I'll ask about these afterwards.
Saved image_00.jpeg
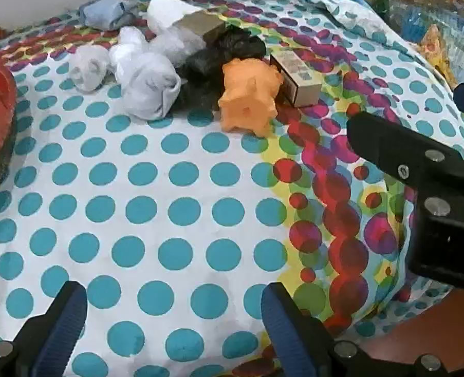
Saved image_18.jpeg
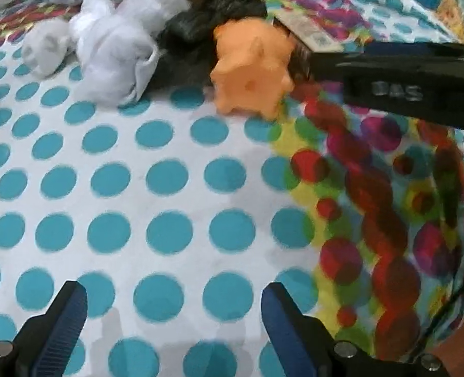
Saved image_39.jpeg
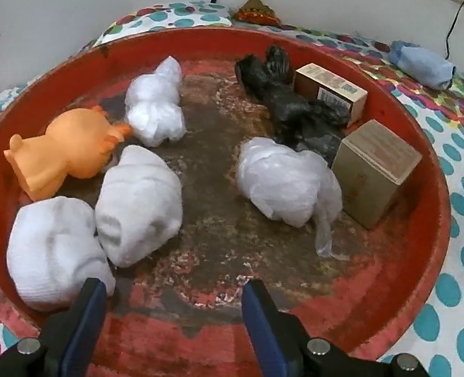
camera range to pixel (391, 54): 14.4 inches.
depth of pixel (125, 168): 6.4 inches.
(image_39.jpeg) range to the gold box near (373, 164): 6.6 inches.
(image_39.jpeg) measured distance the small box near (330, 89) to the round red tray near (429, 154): 3.9 inches.
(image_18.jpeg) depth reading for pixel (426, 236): 6.5 inches.
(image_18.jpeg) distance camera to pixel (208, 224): 6.5 inches.
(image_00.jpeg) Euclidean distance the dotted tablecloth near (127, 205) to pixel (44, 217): 2.8 inches.
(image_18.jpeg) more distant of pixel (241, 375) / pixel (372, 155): Pixel (372, 155).
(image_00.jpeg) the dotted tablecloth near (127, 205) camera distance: 9.2 inches.
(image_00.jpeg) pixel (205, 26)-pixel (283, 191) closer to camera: Pixel (283, 191).
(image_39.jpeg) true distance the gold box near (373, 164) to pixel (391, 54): 11.7 inches.
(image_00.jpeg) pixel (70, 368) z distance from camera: 6.4 inches.
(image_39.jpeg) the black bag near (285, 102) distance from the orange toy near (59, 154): 6.3 inches.
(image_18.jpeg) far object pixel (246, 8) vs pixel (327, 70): Pixel (246, 8).
